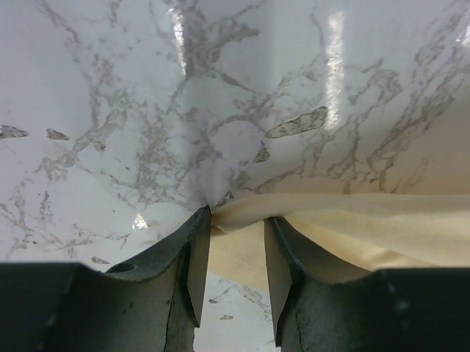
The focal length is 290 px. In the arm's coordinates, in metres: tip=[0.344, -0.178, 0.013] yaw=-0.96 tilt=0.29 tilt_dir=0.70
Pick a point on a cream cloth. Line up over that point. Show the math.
Cream cloth: at (374, 231)
Going straight down, the gripper lands at: (236, 212)
Error right in the picture ≈ 0.071 m
Error up in the picture ≈ -0.007 m
Picture right, in the arm's axes = (cos(yaw), sin(yaw)) = (cos(-0.96), sin(-0.96)) = (0.574, -0.819)
Picture up, in the arm's axes = (-sin(yaw), cos(yaw)) = (0.819, 0.574)
Move = error right × picture right + error up × picture up = 0.071 × (0.574, -0.819) + (-0.007) × (0.819, 0.574) = (0.035, -0.062) m
Goal = tip + move = (0.344, -0.178) + (0.035, -0.062) = (0.379, -0.240) m
Length of the move = √(0.035² + (-0.062)²) = 0.071 m
Lined up before the move (within 0.02 m)? 0.071 ≥ 0.02, so no
